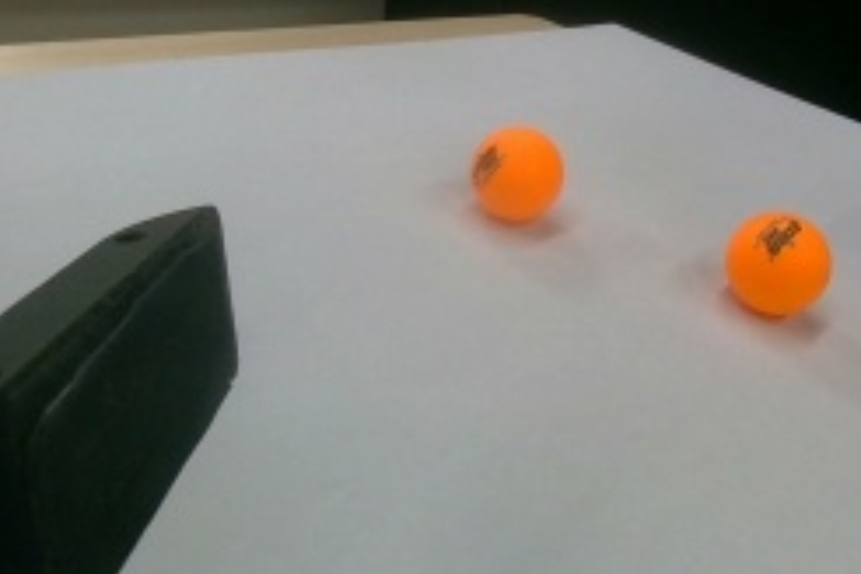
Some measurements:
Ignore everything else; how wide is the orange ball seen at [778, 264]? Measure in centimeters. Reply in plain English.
Roughly 3.7 centimeters.

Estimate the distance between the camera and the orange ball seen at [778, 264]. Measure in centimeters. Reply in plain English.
27.8 centimeters or so.

